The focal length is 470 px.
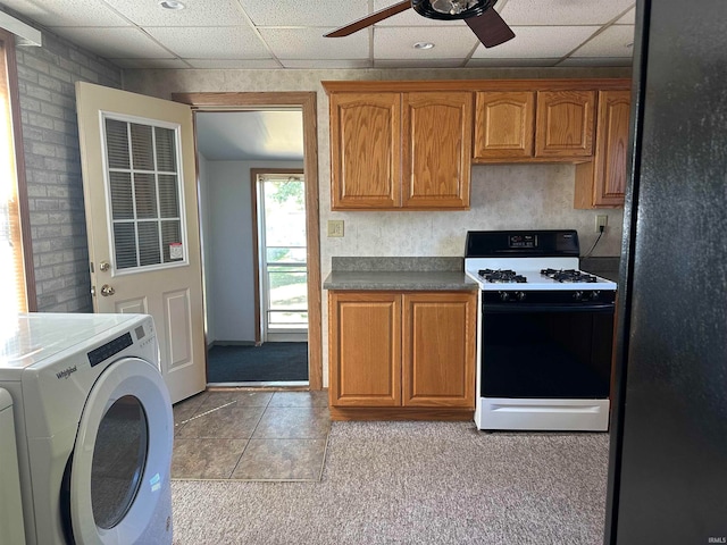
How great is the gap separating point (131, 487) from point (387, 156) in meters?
2.20

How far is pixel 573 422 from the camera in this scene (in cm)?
276

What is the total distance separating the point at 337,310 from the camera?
280 cm

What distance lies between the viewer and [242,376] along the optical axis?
4.12 meters

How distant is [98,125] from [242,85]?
3.17 feet

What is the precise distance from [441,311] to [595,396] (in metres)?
1.02

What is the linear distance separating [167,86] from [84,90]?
694 millimetres

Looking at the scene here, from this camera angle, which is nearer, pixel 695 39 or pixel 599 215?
pixel 695 39

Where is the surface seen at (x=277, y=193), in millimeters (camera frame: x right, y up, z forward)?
(-942, 867, 5180)

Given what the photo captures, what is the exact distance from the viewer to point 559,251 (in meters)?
3.21

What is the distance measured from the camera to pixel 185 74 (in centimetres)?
318

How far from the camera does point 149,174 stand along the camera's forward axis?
2.96m

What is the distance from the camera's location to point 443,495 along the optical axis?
2.19 m

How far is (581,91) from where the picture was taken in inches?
112

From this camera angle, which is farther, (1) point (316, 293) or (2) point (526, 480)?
(1) point (316, 293)

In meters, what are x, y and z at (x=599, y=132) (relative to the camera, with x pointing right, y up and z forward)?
(1.44, 0.86, 2.88)

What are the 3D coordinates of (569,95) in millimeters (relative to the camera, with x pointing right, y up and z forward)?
(1246, 1068, 2850)

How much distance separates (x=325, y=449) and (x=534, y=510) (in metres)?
1.11

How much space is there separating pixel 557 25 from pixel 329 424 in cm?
257

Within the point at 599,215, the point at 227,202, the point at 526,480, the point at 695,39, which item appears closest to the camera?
the point at 695,39

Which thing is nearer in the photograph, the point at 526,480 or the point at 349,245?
the point at 526,480

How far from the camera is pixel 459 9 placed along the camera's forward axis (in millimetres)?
1617

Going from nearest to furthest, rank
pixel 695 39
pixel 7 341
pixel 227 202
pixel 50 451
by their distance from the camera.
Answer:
1. pixel 695 39
2. pixel 50 451
3. pixel 7 341
4. pixel 227 202
